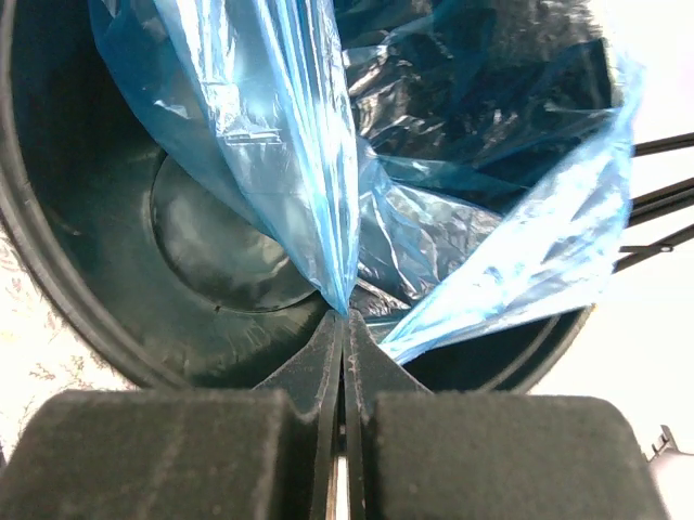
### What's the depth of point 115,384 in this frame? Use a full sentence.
From the lens, point 115,384 is about 331 millimeters away.

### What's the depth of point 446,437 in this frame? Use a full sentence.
From the lens, point 446,437 is about 32 millimeters away.

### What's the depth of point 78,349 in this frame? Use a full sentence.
From the lens, point 78,349 is about 326 millimeters away.

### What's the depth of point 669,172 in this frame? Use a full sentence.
From the lens, point 669,172 is about 540 millimeters away.

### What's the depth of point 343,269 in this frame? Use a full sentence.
From the lens, point 343,269 is about 142 millimeters away.

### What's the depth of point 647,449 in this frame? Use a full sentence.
From the lens, point 647,449 is about 599 millimeters away.

